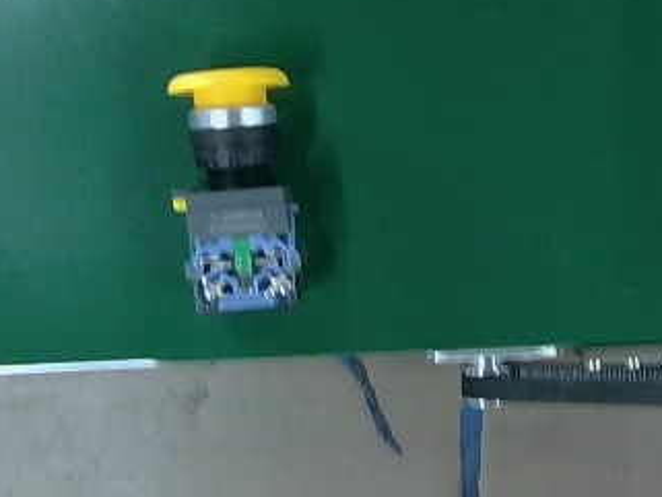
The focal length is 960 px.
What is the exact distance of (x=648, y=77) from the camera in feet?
1.09

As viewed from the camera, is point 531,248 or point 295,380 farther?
point 295,380

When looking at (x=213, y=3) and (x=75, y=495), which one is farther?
(x=75, y=495)

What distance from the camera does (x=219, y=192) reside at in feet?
1.06

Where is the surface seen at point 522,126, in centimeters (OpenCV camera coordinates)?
(6.8, -4.4, 33.8)

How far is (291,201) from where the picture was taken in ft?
1.11

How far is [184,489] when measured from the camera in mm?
431

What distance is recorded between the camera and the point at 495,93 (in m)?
0.34

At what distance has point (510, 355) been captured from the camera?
34.4 cm

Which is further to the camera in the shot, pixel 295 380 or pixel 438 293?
pixel 295 380

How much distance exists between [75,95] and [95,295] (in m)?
0.07

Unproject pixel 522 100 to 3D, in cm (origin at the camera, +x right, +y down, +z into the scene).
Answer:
(6.8, -5.3, 33.7)

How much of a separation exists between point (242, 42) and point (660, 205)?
0.525 feet

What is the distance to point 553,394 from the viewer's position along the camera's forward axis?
361 mm

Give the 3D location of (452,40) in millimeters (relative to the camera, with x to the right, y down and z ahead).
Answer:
(43, -74, 336)

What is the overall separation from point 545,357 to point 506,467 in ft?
0.27

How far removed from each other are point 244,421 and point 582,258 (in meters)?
0.17

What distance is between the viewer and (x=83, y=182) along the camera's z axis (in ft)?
1.15

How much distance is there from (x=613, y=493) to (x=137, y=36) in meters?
0.28

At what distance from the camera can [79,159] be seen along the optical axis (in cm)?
34.9

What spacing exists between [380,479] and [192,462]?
0.269ft
